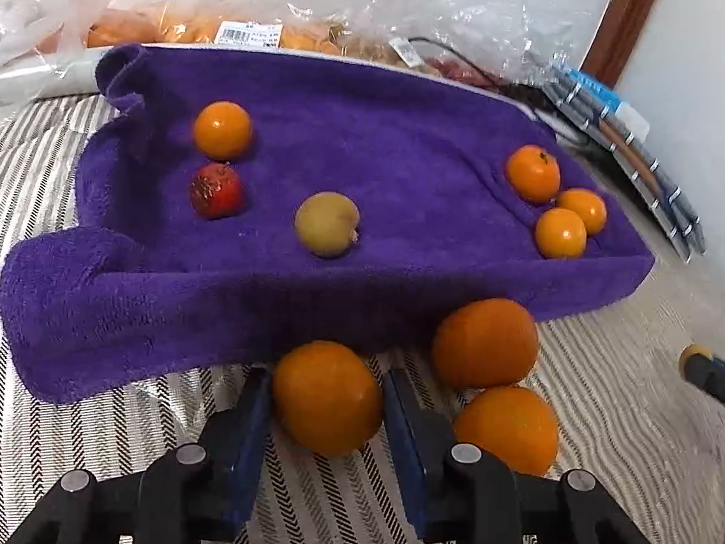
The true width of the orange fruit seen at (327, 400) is 0.03 meters.
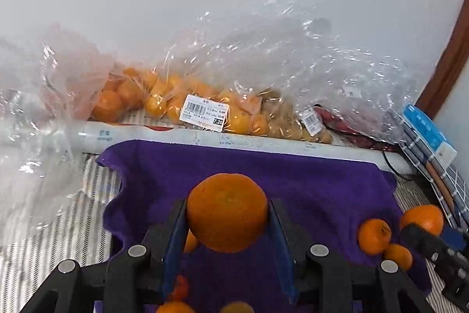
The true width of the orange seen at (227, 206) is 0.04 meters.
